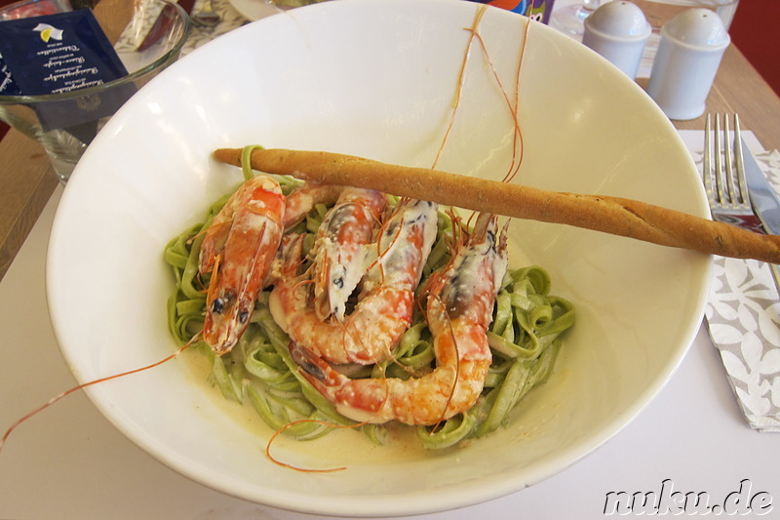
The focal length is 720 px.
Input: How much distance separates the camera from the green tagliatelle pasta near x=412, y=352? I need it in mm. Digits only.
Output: 309
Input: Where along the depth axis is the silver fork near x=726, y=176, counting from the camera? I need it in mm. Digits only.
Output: 359
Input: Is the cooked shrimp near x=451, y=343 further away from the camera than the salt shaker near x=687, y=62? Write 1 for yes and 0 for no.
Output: 0
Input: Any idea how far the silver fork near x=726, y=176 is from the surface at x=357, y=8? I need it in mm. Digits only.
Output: 203
